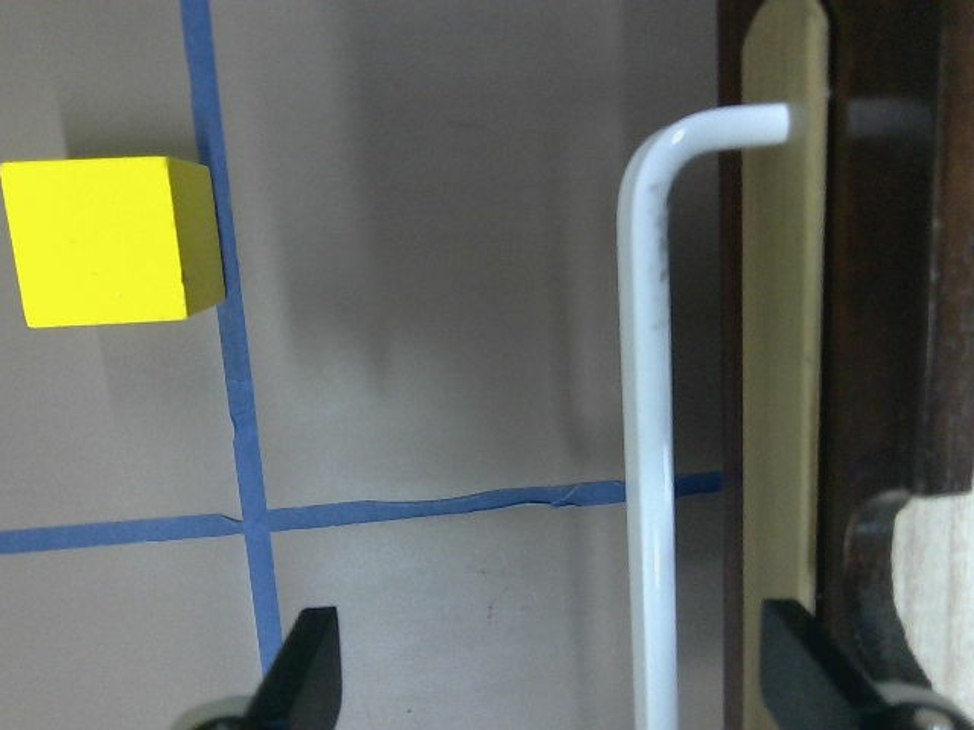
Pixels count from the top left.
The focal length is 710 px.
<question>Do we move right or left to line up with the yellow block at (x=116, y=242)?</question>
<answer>Left</answer>
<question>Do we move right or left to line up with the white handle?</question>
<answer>Right</answer>
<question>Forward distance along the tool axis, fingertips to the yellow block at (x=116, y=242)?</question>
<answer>6.9 centimeters</answer>
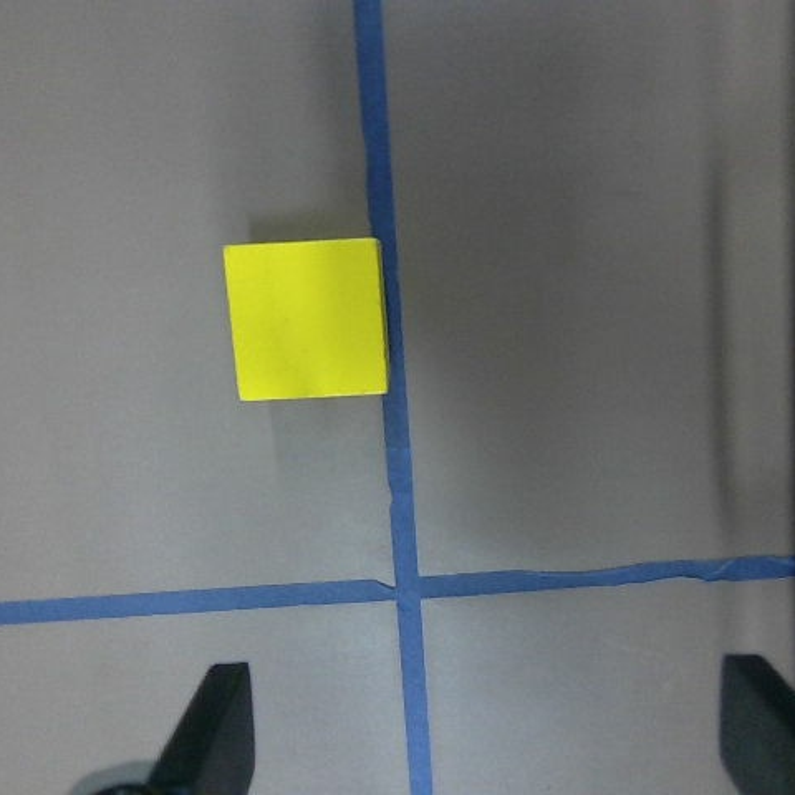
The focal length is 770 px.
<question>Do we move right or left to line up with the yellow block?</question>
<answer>Left</answer>
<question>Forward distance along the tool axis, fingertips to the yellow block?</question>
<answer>9.8 centimeters</answer>
